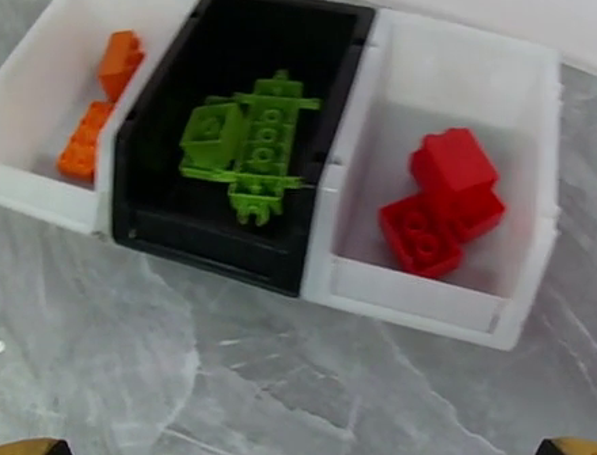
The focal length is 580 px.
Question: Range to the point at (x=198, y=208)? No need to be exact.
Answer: Estimated at 37 cm.

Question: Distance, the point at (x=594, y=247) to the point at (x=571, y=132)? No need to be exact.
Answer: ~10 cm

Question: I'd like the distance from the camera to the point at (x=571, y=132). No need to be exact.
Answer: The depth is 39 cm.

